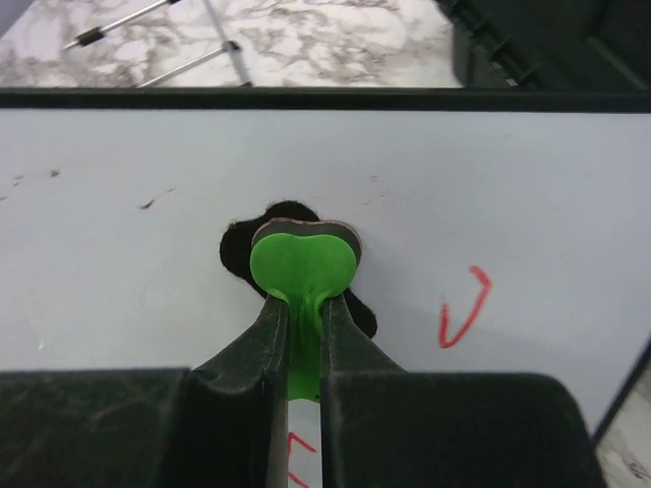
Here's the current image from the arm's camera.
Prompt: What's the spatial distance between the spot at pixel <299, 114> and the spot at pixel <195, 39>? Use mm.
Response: 485

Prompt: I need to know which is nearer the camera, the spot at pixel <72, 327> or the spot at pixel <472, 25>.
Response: spot at pixel <72, 327>

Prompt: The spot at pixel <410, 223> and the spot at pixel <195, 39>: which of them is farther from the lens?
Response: spot at pixel <195, 39>

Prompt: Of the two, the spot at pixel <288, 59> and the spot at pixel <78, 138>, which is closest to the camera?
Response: spot at pixel <78, 138>

